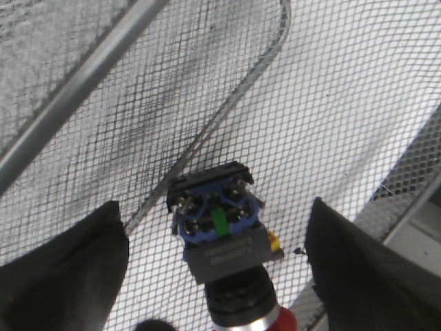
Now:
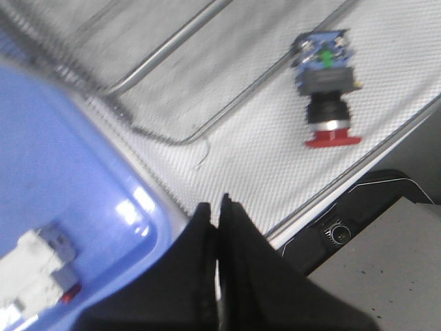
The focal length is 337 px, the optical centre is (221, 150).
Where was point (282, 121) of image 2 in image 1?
hidden
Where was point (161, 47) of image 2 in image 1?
out of view
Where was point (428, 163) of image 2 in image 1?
hidden
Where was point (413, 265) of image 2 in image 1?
hidden
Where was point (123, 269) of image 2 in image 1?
out of view
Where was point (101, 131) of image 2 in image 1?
out of view
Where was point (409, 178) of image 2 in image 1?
hidden
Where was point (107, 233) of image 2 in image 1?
out of view
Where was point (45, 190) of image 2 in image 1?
out of view
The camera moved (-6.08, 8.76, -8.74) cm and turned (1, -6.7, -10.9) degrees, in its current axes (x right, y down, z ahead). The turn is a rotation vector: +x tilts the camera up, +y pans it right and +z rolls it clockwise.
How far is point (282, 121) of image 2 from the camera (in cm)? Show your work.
Same point in image 1: hidden, so can't triangulate
Estimated depth ≈ 32.7 cm
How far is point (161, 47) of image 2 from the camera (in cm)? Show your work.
Same point in image 1: out of view, so can't triangulate
Estimated depth ≈ 18.3 cm
